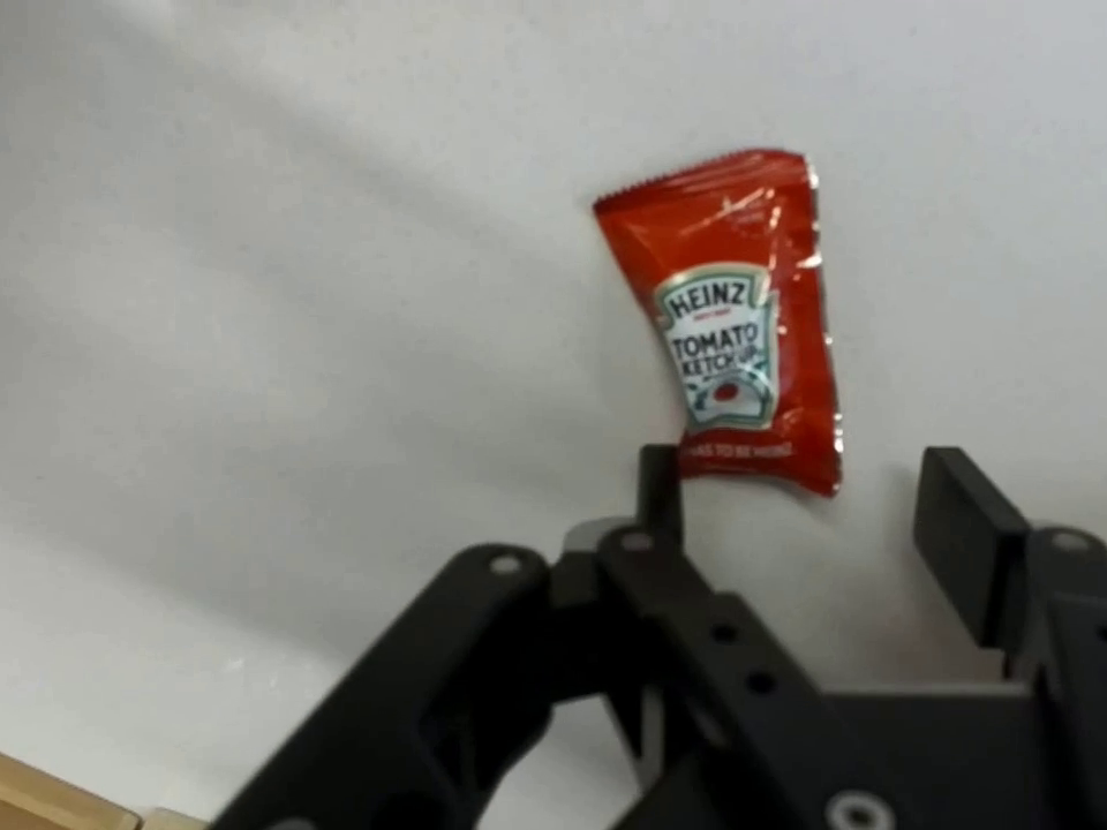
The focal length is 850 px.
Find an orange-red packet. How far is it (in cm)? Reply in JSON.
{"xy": [710, 228], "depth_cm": 15.9}
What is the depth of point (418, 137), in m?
0.156
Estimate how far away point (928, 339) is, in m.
0.175
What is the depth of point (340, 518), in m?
0.190
